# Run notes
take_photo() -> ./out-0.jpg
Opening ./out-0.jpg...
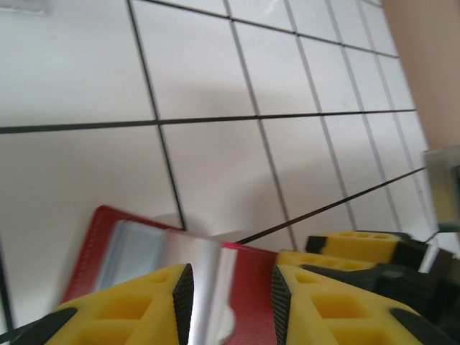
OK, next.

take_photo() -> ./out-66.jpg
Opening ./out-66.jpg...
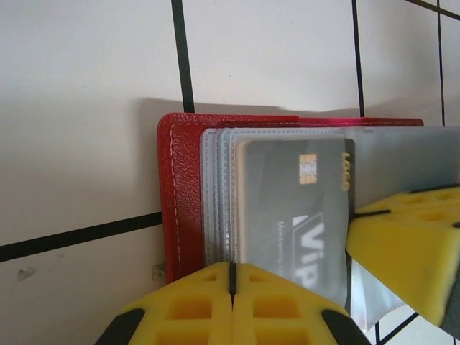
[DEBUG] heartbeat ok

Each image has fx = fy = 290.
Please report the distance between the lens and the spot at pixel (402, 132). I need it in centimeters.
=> roughly 13.0 cm
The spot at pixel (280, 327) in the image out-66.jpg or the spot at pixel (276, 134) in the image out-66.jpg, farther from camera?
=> the spot at pixel (276, 134) in the image out-66.jpg
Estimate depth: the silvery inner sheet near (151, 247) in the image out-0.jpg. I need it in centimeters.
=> roughly 17.7 cm
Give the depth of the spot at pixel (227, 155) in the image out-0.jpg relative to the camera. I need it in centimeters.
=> roughly 23.1 cm
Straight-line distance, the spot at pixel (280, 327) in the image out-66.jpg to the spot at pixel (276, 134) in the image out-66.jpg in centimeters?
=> roughly 6.1 cm
